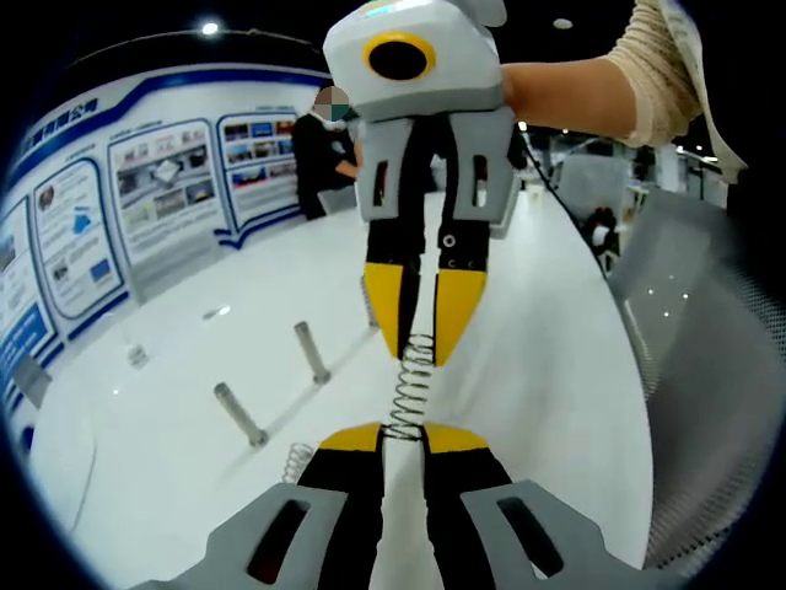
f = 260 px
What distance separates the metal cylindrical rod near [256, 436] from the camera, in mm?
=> 152 mm
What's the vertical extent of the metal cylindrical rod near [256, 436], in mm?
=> 58 mm
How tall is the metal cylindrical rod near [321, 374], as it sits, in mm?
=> 57 mm
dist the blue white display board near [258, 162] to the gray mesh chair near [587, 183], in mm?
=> 2539 mm
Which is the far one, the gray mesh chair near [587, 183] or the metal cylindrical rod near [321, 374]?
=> The gray mesh chair
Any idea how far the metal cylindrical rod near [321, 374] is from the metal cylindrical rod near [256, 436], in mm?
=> 79 mm
